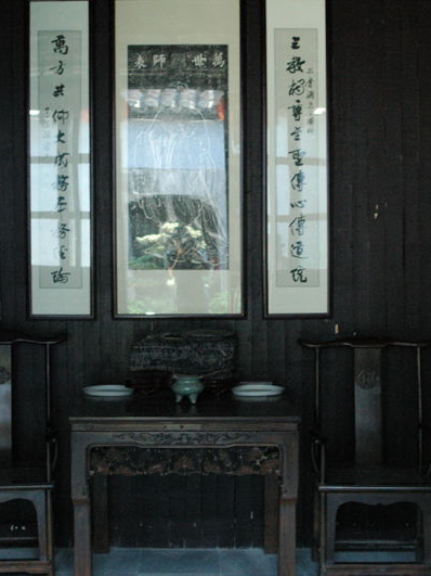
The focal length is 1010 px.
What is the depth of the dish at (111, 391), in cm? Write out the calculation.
Opposite edges: (82, 390), (133, 390)
True size ≈ 25.6 cm
Size in the image = 133 - 82 = 51 px
Distance = focal length * true size / size in the image = 1010 * 25.6 / 51 = 507.0 cm
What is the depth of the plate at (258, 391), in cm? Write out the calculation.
Opposite edges: (231, 390), (284, 390)
True size ≈ 26.7 cm
Size in the image = 284 - 231 = 53 px
Distance = focal length * true size / size in the image = 1010 * 26.7 / 53 = 508.8 cm
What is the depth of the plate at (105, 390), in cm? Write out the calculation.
Opposite edges: (82, 391), (133, 391)
True size ≈ 25.4 cm
Size in the image = 133 - 82 = 51 px
Distance = focal length * true size / size in the image = 1010 * 25.4 / 51 = 503.0 cm
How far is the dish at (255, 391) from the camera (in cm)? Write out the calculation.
Opposite edges: (231, 391), (284, 390)
True size ≈ 26.6 cm
Size in the image = sqrt((284 - 231)^2 + (391 - 390)^2) = 53 px
Distance = focal length * true size / size in the image = 1010 * 26.6 / 53 = 506.9 cm
